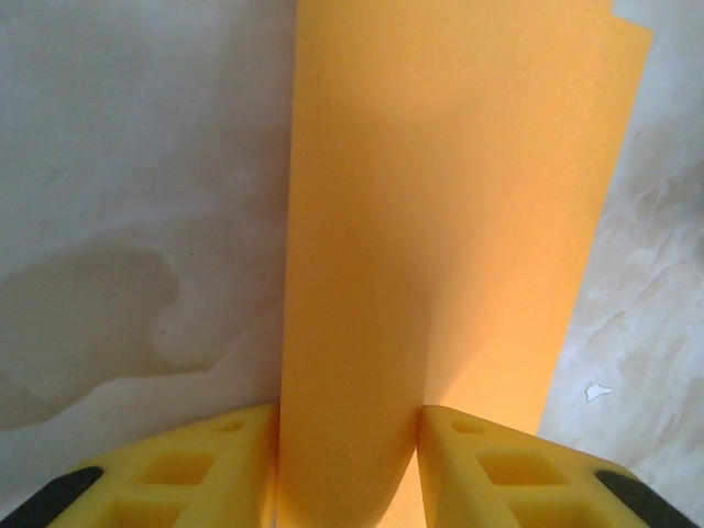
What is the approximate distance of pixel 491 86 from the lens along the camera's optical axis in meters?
0.085

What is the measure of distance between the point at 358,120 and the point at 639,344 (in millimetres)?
143

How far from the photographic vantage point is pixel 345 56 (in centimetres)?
6.9

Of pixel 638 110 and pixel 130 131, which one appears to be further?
pixel 638 110

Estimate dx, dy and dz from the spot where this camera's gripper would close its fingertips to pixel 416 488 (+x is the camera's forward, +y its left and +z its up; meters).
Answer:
(0.016, -0.017, -0.022)

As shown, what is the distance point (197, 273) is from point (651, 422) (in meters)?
0.202

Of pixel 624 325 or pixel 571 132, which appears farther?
pixel 624 325

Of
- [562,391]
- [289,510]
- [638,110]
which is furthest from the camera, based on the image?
[562,391]

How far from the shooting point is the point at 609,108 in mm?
106

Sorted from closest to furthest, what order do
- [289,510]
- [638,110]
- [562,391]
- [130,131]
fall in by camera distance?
[130,131] < [289,510] < [638,110] < [562,391]

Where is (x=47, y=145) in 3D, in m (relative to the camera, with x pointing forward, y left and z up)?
(0.058, 0.040, 0.017)

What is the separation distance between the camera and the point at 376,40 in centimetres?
7.1

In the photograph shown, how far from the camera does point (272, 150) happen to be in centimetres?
7.2

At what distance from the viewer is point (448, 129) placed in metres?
0.083

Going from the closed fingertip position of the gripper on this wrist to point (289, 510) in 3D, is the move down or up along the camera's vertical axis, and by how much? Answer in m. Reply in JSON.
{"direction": "down", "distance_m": 0.018}

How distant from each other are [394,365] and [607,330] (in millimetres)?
92

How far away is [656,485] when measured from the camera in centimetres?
21.1

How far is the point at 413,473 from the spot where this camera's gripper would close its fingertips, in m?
0.026

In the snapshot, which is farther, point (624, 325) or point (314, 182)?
point (624, 325)

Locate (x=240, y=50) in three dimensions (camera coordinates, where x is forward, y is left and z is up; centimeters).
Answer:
(6.5, 1.6, 3.3)

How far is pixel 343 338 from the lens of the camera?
8.4cm

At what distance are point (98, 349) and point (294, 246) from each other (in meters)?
0.036

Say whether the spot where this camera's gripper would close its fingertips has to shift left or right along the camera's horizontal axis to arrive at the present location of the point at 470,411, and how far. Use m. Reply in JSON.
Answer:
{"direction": "right", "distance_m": 0.032}

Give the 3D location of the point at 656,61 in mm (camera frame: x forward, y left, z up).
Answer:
(110, -80, 53)

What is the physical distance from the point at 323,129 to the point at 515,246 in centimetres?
5.7

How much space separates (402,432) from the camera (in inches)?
3.74

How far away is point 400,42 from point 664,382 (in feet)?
0.595
